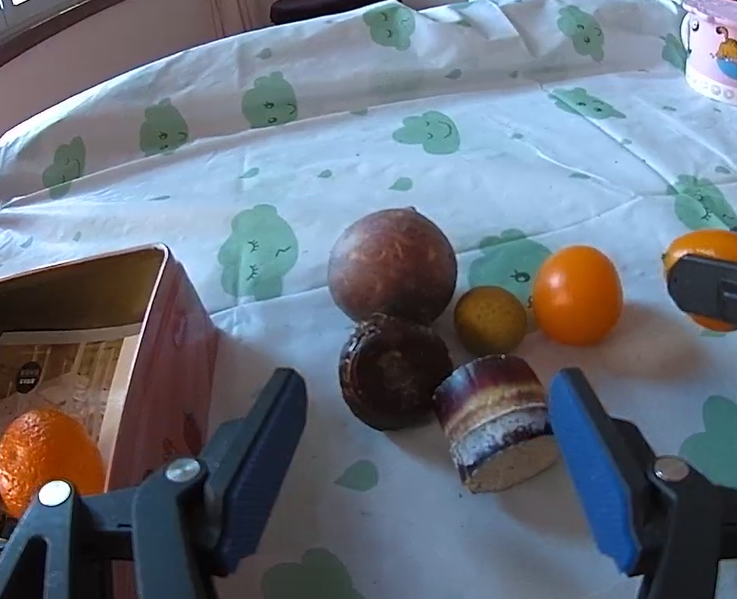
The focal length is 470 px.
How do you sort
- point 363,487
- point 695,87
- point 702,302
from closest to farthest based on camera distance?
1. point 702,302
2. point 363,487
3. point 695,87

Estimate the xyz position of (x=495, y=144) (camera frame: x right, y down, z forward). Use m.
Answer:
(0.079, -0.097, 0.275)

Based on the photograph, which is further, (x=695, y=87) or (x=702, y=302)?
(x=695, y=87)

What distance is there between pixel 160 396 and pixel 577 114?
1.021 feet

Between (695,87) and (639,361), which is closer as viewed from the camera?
(639,361)

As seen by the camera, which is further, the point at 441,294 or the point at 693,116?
the point at 693,116

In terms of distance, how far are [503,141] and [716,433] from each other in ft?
0.711

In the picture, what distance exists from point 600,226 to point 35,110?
56.97 inches

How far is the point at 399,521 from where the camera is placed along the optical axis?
13.2 centimetres

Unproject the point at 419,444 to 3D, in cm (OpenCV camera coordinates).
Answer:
(1.6, 4.8, 15.0)

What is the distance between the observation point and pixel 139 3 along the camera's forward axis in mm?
1381

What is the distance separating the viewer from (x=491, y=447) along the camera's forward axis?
0.117m

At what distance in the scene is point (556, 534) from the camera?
0.119 meters

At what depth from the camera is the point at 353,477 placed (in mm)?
145

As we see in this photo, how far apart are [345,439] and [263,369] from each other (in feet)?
0.154

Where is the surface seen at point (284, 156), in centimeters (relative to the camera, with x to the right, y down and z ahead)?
(-5.8, -9.4, 30.1)

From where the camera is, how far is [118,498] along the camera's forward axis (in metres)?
0.076

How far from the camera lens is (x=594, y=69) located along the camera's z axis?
343 millimetres

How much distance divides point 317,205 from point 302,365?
0.348 feet

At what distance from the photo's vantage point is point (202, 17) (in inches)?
71.58

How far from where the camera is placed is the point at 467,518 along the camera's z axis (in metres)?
0.129

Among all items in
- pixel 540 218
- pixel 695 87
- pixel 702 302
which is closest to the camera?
pixel 702 302

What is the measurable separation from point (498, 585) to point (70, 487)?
0.363ft
